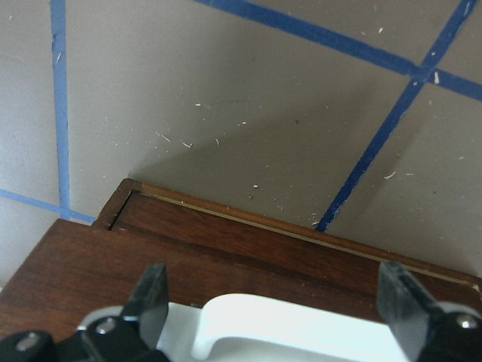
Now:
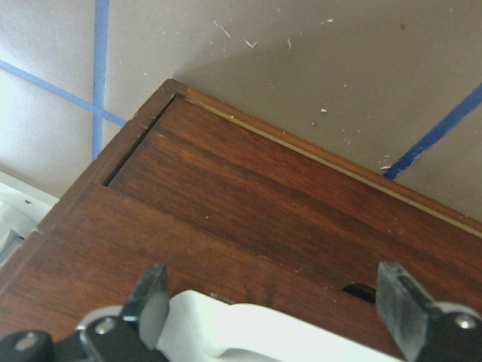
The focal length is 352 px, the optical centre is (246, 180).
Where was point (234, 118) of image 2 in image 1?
[184, 202]
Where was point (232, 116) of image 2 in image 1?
[182, 201]
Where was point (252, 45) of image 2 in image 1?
[189, 146]
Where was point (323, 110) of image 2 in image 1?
[255, 186]
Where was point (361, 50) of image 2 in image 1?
[272, 140]
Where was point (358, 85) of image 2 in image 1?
[276, 164]
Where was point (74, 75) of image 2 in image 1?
[41, 185]
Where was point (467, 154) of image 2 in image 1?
[373, 204]
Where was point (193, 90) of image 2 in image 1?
[146, 184]
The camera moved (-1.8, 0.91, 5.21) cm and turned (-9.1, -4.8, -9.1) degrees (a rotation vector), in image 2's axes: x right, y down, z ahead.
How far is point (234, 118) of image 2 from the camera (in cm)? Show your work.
In image 1: (184, 202)
Lens distortion: small
Without the rotation = (184, 202) rotated by (9.1, 4.8, 9.1) degrees = (216, 139)
Shift in y = 139 − 118 = 21 px
Pixels from centre = 139 − 180 = -41 px
Depth = (focal length × move down − pixels from centre × move ahead) / shift = (352 × 0.91 − (-41) × 5.21) / 21 = (320.32 − (-213.61)) / 21 = 533.93 / 21 = 25.4 cm
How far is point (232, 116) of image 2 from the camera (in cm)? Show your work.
In image 1: (182, 201)
Lens distortion: small
Without the rotation = (182, 201) rotated by (9.1, 4.8, 9.1) degrees = (214, 137)
Shift in y = 137 − 116 = 21 px
Pixels from centre = 137 − 180 = -43 px
Depth = (focal length × move down − pixels from centre × move ahead) / shift = (352 × 0.91 − (-43) × 5.21) / 21 = (320.32 − (-224.03)) / 21 = 544.35 / 21 = 25.9 cm
